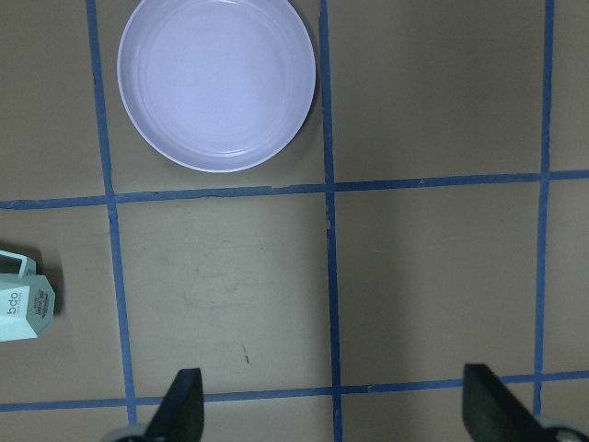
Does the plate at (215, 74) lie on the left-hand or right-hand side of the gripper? Easy: left.
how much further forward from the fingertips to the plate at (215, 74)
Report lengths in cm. Approximately 31.1 centimetres.
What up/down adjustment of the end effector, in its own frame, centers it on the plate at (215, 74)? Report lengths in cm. Shift 18.0 centimetres up.
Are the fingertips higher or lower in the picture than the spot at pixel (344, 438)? In the picture, the fingertips appear higher than the spot at pixel (344, 438).
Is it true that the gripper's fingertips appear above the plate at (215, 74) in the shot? No.
